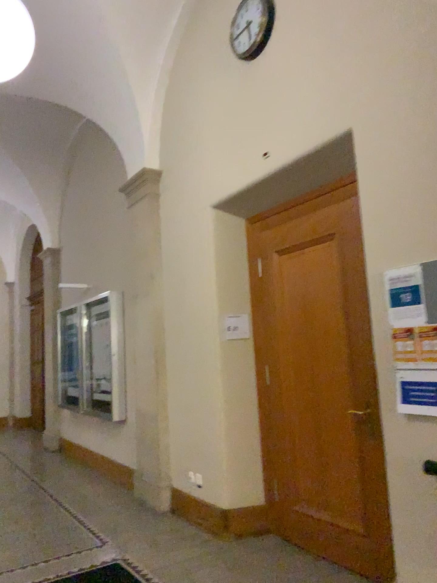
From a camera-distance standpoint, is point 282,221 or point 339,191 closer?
point 339,191

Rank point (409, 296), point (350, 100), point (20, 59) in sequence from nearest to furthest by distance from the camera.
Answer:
point (409, 296) < point (20, 59) < point (350, 100)

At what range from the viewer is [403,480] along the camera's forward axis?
2.43m

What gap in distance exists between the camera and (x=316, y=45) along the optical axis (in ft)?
9.95

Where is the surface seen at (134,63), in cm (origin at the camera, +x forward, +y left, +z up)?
(464, 80, 211)

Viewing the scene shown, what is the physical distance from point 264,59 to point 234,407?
2655 millimetres

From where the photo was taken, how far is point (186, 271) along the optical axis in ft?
14.5

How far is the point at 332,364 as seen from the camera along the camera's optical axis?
330 centimetres

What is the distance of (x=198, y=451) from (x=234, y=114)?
110 inches

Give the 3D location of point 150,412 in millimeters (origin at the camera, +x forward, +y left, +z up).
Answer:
(4805, 666, -1257)

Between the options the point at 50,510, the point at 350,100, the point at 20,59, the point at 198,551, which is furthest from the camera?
the point at 50,510

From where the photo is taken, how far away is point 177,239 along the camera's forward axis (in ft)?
15.0

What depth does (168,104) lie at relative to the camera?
480 centimetres

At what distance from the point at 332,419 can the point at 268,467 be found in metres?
0.89

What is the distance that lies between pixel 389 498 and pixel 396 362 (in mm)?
704

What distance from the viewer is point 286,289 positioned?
3.71m

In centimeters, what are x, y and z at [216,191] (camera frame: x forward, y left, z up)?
(402, 1, 78)

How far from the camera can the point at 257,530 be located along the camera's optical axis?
3.78 m

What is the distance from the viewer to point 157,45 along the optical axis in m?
4.54

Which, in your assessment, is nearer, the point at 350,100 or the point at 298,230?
the point at 350,100

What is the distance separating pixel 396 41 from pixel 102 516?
425 cm

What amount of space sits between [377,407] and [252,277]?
1640 mm

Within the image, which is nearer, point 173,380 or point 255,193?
point 255,193
